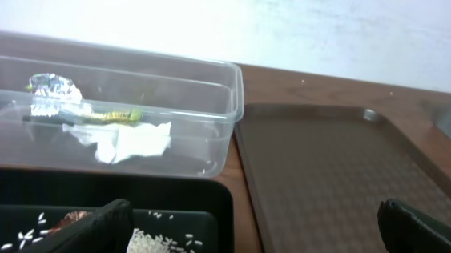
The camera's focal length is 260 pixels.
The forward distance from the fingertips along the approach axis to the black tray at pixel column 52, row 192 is 5 in.
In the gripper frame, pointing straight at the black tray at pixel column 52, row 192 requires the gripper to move down.
